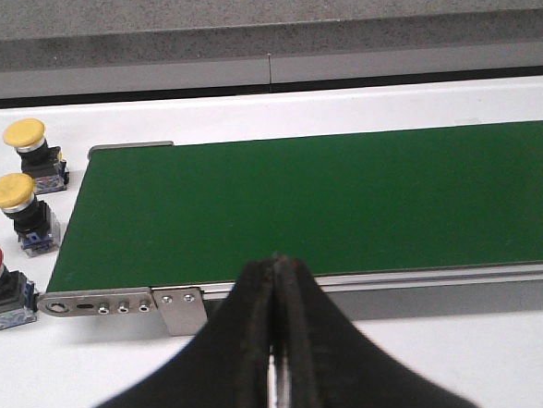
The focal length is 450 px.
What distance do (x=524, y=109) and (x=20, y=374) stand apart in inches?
22.69

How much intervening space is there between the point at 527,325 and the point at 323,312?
34.6 centimetres

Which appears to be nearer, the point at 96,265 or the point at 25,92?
the point at 96,265

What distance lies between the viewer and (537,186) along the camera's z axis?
368mm

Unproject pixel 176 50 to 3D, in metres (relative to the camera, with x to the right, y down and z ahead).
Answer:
(-0.112, -0.181, 0.530)

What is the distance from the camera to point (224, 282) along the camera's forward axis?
32.5cm

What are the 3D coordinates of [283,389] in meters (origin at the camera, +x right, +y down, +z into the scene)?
(0.002, 0.040, 0.100)

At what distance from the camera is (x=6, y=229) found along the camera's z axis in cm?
45.1

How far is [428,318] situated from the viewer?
37.3cm

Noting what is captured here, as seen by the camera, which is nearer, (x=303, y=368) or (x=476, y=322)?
(x=303, y=368)

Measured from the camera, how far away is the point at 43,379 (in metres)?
0.354

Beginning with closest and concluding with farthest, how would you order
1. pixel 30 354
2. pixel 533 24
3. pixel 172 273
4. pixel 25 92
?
pixel 172 273
pixel 30 354
pixel 533 24
pixel 25 92

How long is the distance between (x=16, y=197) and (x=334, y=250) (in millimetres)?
264

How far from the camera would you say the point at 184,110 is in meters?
0.564

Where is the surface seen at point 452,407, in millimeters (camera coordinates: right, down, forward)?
(24, 27, 62)

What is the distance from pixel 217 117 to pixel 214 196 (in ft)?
0.660

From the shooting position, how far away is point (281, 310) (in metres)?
0.101

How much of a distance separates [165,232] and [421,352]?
0.715 ft

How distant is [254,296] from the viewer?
9.6 centimetres

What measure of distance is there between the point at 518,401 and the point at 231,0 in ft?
1.635

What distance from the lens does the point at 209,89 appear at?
1.908 ft

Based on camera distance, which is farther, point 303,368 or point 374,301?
point 374,301

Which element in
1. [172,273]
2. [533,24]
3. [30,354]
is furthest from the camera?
[533,24]
